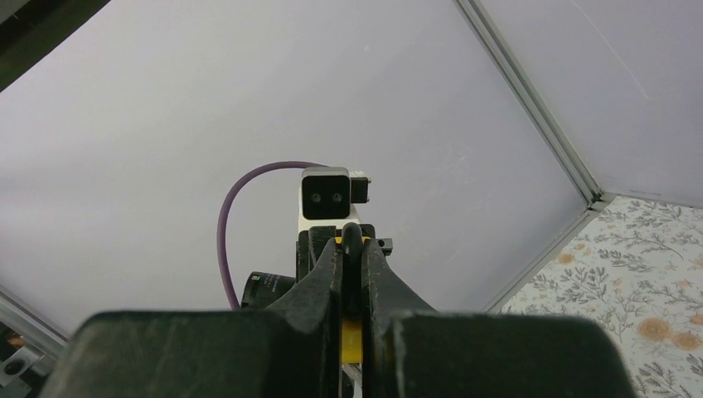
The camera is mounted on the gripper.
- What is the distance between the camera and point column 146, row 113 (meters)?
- 0.647 m
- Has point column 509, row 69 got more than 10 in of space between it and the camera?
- Yes
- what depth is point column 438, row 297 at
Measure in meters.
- 0.828 m
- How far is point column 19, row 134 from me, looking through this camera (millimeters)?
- 614 mm
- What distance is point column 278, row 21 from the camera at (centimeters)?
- 66.5 cm
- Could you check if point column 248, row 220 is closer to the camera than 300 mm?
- No
